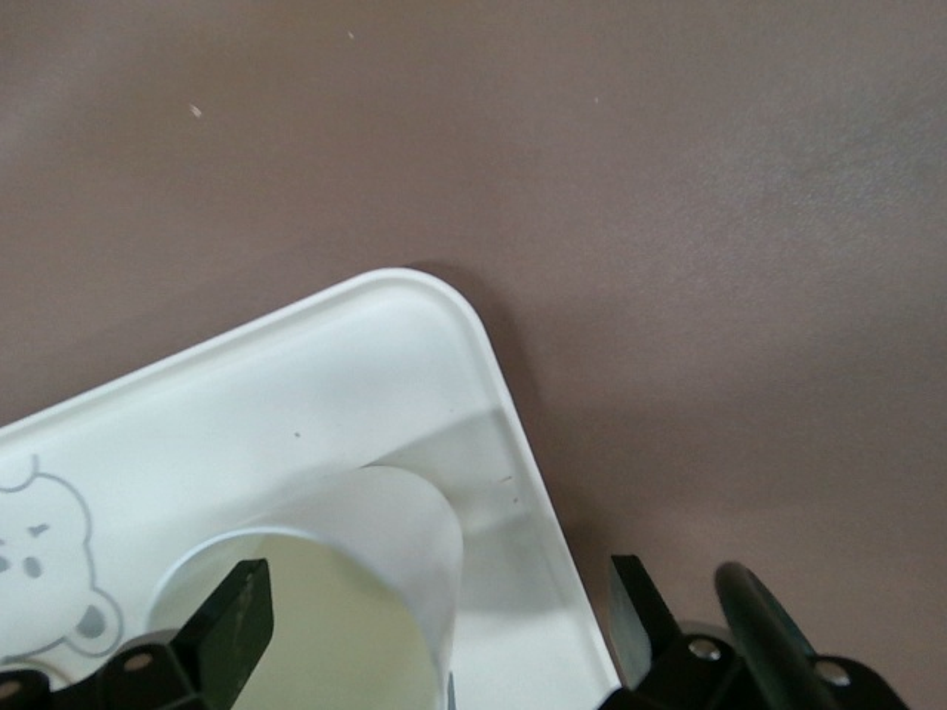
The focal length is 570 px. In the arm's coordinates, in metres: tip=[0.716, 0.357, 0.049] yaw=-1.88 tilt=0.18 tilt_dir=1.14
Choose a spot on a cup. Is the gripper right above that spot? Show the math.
Cup: pixel (372, 549)
Spot straight below the gripper: (439, 565)
Error right in the picture ≈ -0.012 m
Error up in the picture ≈ 0.013 m
Picture right, in the arm's axes = (cos(yaw), sin(yaw)) = (cos(-1.88), sin(-1.88)) = (-0.304, -0.953)
Picture up, in the arm's axes = (-sin(yaw), cos(yaw)) = (0.953, -0.304)
Move = error right · picture right + error up · picture up = -0.012 · (-0.304, -0.953) + 0.013 · (0.953, -0.304) = (0.016, 0.007) m
New position = tip + move = (0.716, 0.357) + (0.016, 0.007) = (0.732, 0.364) m
Distance to move = √(0.016² + 0.007²) = 0.017 m
Lined up (within 0.02 m)? 0.017 < 0.02, so yes
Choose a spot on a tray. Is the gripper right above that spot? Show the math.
Tray: pixel (298, 385)
Spot straight below the gripper: (439, 565)
Error right in the picture ≈ -0.064 m
Error up in the picture ≈ 0.045 m
Picture right, in the arm's axes = (cos(yaw), sin(yaw)) = (cos(-1.88), sin(-1.88)) = (-0.304, -0.953)
Picture up, in the arm's axes = (-sin(yaw), cos(yaw)) = (0.953, -0.304)
Move = error right · picture right + error up · picture up = -0.064 · (-0.304, -0.953) + 0.045 · (0.953, -0.304) = (0.062, 0.047) m
New position = tip + move = (0.716, 0.357) + (0.062, 0.047) = (0.778, 0.404) m
Distance to move = √(0.062² + 0.047²) = 0.078 m
Lined up (within 0.02 m)? 0.078 ≥ 0.02, so no
